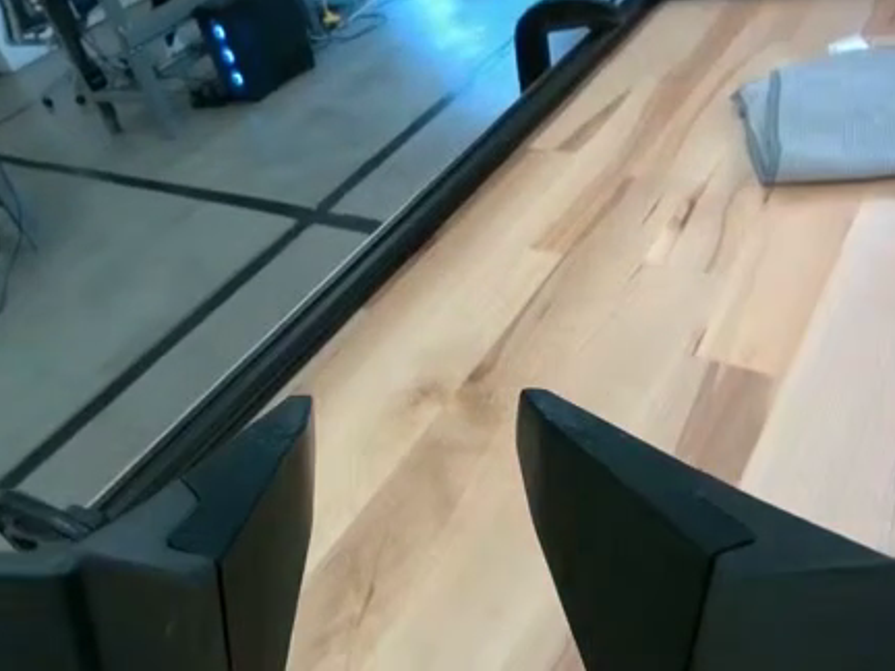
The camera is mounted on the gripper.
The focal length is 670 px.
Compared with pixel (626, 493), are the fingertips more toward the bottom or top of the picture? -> top
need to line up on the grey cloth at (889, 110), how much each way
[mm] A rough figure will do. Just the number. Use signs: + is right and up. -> (311, 29)
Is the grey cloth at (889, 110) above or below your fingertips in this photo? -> above
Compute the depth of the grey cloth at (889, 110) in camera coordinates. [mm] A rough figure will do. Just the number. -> 397
